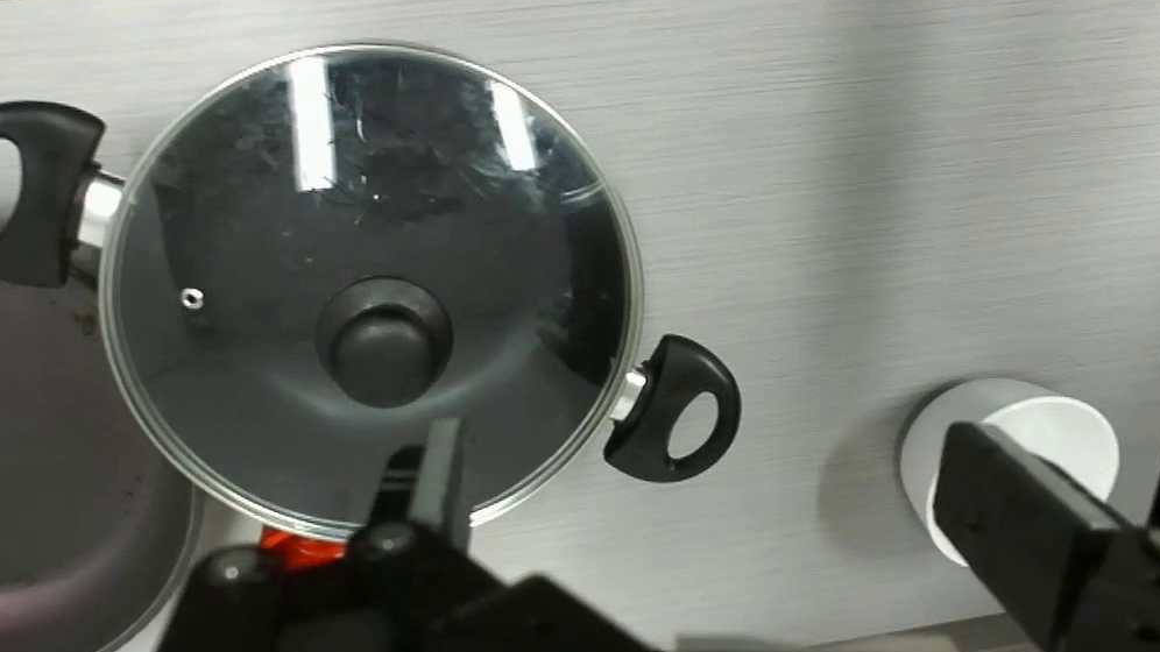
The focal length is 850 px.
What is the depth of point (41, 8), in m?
0.43
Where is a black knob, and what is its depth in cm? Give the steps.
Location: (382, 321)
Endpoints: (336, 383), (432, 296)
Size in the image = √((432 - 336)² + (383 - 296)²) = 130 px
Real size ≈ 5.5 cm
Distance from the camera = focal length · real size / size in the image = 850 · 5.5 / 130 = 36.0 cm
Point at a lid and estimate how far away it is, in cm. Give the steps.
Location: (372, 269)
Endpoints: (105, 321), (635, 256)
Size in the image = √((635 - 105)² + (321 - 256)²) = 534 px
Real size ≈ 24.5 cm
Distance from the camera = focal length · real size / size in the image = 850 · 24.5 / 534 = 39.0 cm
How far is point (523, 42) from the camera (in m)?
0.47
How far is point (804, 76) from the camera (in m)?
0.50
